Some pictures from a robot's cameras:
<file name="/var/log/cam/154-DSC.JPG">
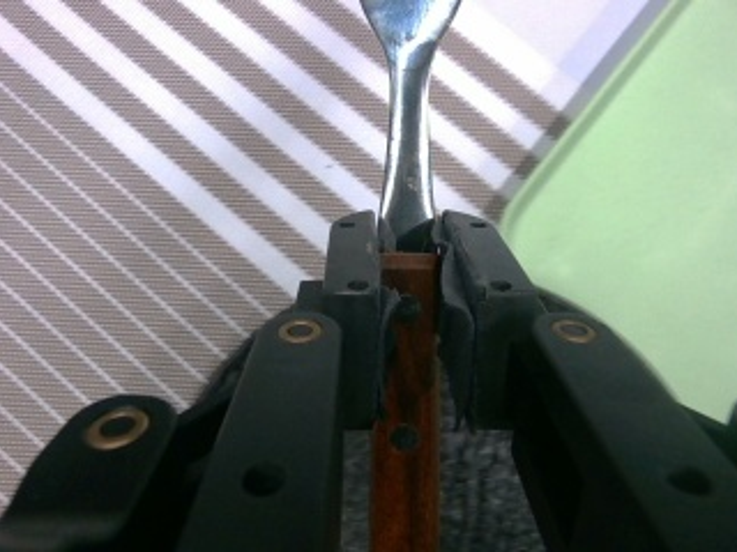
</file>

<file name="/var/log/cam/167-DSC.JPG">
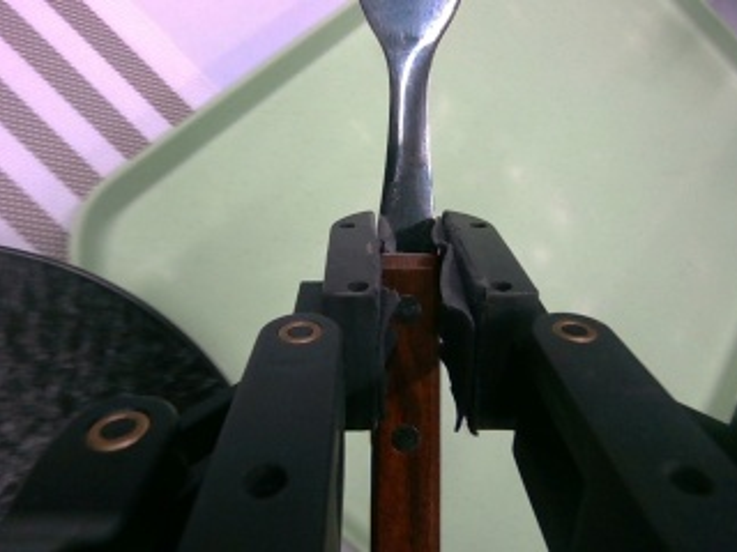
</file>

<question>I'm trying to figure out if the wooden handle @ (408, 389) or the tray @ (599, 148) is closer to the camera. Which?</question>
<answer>the wooden handle</answer>
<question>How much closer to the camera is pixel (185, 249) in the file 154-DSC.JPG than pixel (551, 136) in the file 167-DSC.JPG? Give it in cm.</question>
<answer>4.4 centimetres</answer>
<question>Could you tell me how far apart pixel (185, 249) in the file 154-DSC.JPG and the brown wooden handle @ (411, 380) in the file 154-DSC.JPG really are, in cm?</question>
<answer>15.0 centimetres</answer>
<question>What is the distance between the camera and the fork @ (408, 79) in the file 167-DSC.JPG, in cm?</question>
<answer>10.8 centimetres</answer>
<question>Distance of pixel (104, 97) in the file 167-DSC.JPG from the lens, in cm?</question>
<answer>19.4 centimetres</answer>
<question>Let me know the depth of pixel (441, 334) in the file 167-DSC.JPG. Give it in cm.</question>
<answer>9.3 centimetres</answer>
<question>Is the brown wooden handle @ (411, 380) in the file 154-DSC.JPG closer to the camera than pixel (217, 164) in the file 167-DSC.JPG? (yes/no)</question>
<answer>yes</answer>
